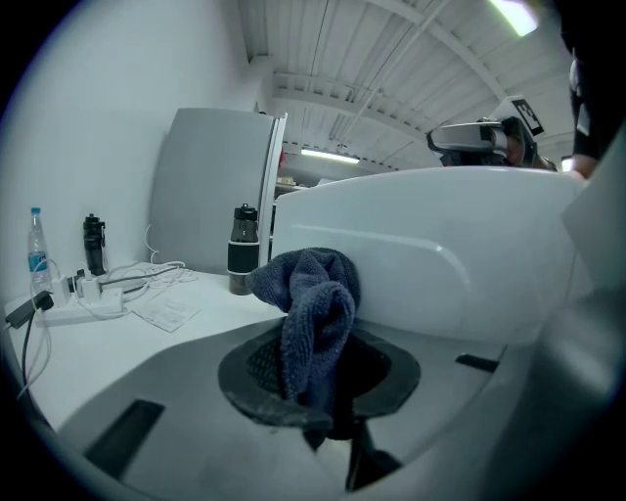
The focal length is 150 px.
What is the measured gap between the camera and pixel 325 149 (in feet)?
10.289

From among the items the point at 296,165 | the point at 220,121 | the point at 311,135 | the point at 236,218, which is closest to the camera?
the point at 236,218

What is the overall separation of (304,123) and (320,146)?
31.18 inches

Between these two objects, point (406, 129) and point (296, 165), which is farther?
point (296, 165)

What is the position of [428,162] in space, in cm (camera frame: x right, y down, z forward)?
(263.8, -186.7, 263.6)

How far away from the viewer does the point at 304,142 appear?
2948 mm

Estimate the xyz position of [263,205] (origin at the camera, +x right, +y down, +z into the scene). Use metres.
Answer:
(-0.215, -0.163, 0.604)

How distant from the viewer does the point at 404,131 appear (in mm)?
1795

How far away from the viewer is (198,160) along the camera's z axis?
0.483 meters

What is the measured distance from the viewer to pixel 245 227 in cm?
39.4

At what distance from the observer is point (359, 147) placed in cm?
283.2

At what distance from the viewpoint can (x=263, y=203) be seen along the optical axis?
602mm

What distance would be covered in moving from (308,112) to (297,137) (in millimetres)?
856

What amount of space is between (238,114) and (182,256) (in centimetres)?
68.2

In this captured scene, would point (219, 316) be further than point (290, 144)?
No

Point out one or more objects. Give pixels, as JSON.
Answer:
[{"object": "cloth", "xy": [313, 312]}]

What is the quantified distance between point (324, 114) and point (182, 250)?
2731 millimetres

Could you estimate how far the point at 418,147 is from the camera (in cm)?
225.3
